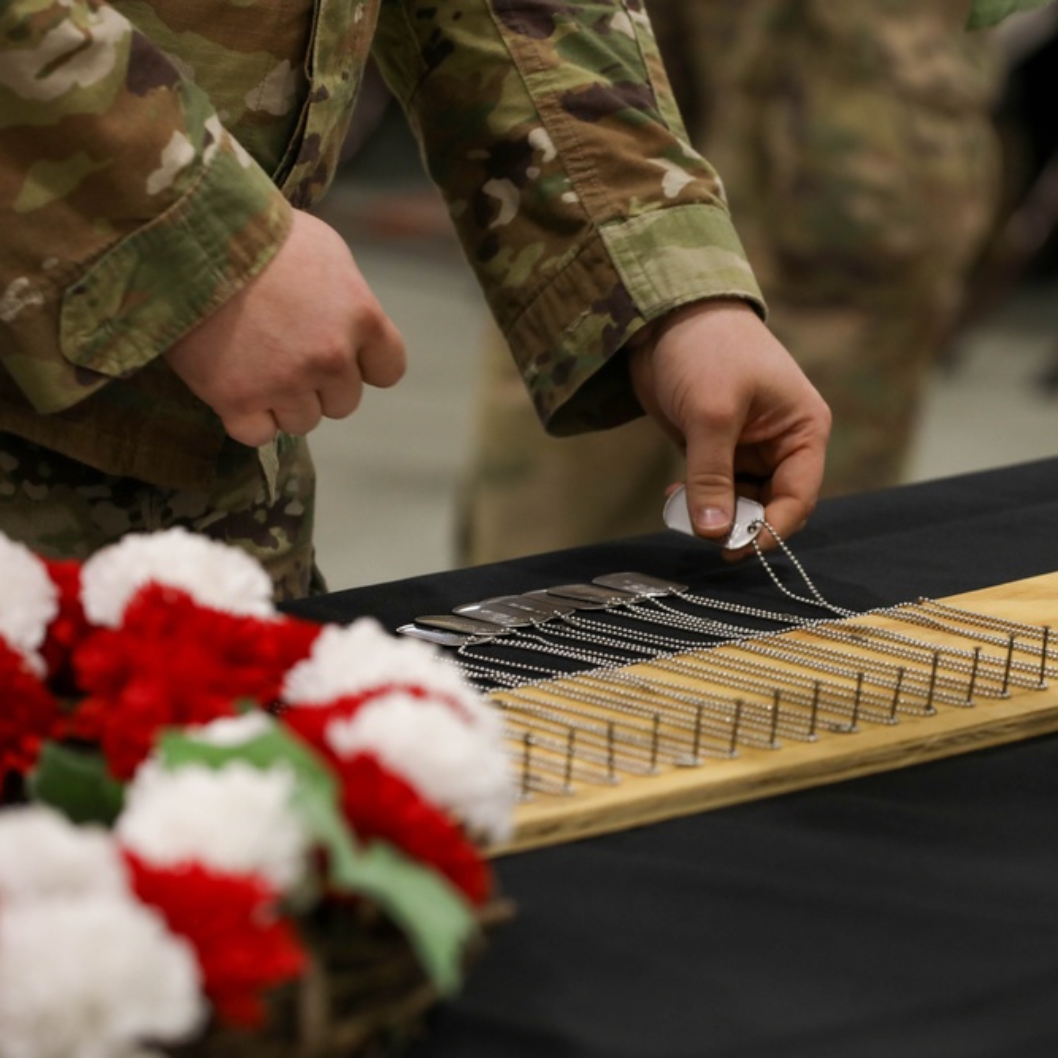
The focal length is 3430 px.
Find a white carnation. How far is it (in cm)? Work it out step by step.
Position in the image: (375, 668)
Edge pixels: (292, 667), (478, 693)
Apparent span = sqrt((478 - 292)^2 + (693 - 667)^2) = 188 px
True span: about 6.6 cm
Distance = focal length * true span / apparent span = 3430 * 6.6 / 188 = 120.4 cm
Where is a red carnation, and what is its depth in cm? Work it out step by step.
Position in the image: (180, 670)
Edge pixels: (81, 708), (316, 625)
Apparent span = sqrt((316 - 81)^2 + (708 - 625)^2) = 249 px
True span: about 9.0 cm
Distance = focal length * true span / apparent span = 3430 * 9.0 / 249 = 124.0 cm
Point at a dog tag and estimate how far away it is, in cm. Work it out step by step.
Position in the image: (733, 535)
Edge pixels: (662, 513), (759, 525)
Apparent span = sqrt((759 - 662)^2 + (525 - 513)^2) = 98 px
True span: about 4.9 cm
Distance = focal length * true span / apparent span = 3430 * 4.9 / 98 = 171.5 cm
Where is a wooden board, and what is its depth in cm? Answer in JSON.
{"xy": [985, 722], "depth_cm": 145.8}
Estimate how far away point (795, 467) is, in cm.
175.3
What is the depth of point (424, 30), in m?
1.803
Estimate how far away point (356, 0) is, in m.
1.688
